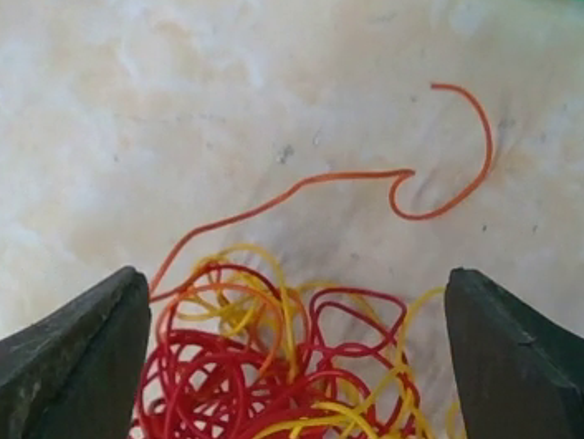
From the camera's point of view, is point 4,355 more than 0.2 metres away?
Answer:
no
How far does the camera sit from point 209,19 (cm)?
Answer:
roughly 30.1 centimetres
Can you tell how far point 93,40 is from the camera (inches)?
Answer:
roughly 12.9 inches
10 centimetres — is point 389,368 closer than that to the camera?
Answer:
no
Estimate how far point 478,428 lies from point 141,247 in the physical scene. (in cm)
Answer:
roughly 21.1 centimetres
